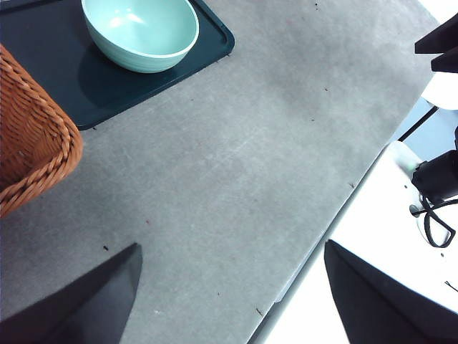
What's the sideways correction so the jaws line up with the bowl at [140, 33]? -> left: 11.6 centimeters
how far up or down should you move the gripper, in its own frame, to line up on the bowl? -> up: 9.1 centimeters
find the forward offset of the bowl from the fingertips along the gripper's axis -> about 33.0 centimeters
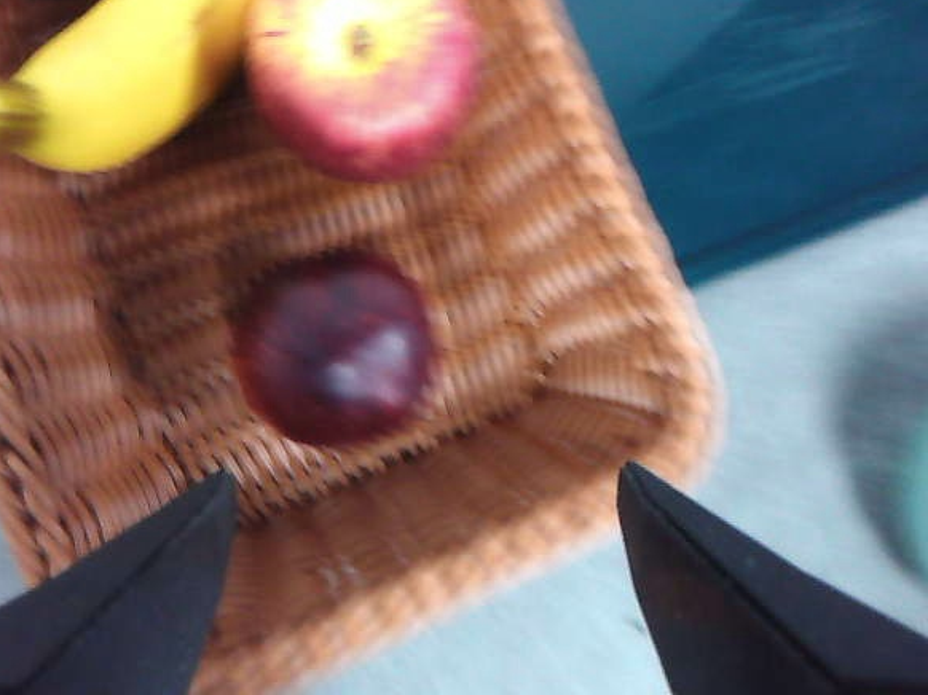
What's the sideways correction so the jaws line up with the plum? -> left: 2.6 centimeters
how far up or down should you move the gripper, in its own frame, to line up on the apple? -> up: 6.9 centimeters
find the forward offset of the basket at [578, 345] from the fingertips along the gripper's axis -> about 12.4 centimeters
